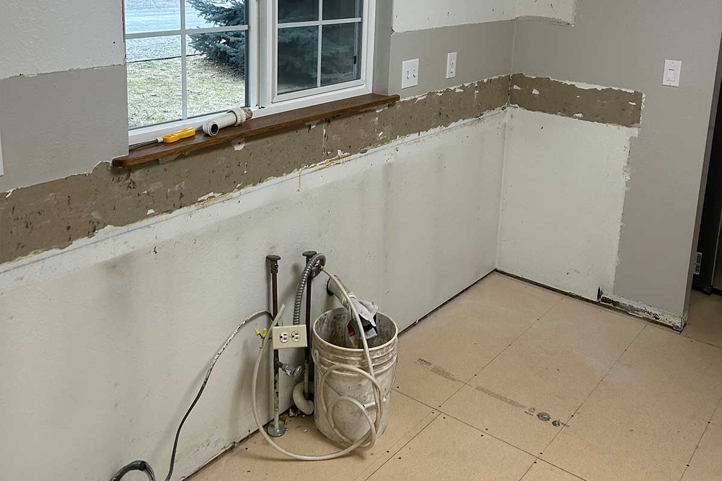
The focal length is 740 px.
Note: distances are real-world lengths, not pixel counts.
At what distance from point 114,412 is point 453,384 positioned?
4.85ft

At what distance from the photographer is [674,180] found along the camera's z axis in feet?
11.4

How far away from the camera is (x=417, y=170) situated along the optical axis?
3318 millimetres

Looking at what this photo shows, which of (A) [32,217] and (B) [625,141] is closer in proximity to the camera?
(A) [32,217]

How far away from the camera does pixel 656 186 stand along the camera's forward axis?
3541 millimetres

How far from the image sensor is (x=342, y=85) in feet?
9.48

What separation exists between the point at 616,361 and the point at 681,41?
1.46m

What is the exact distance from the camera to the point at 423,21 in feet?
10.2

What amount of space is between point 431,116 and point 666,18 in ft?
3.74

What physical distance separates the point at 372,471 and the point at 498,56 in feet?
7.10

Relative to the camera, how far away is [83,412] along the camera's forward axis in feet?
6.86

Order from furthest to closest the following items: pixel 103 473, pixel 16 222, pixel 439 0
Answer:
pixel 439 0 > pixel 103 473 > pixel 16 222

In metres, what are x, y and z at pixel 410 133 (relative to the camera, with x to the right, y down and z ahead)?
(0.21, -0.46, 3.21)

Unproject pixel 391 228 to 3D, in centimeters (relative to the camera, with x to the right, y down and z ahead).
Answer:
(13, -5, 323)

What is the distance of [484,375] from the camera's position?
3.22m

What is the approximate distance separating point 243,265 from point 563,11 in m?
2.16

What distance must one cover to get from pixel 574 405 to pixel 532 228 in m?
1.25

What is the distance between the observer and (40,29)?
69.4 inches

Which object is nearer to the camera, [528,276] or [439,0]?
[439,0]

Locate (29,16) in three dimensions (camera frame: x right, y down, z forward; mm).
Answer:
(-775, -523, 1737)

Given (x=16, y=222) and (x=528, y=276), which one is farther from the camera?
(x=528, y=276)

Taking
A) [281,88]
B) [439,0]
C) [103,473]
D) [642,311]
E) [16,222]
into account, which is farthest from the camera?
[642,311]

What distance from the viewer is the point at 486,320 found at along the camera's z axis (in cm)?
370
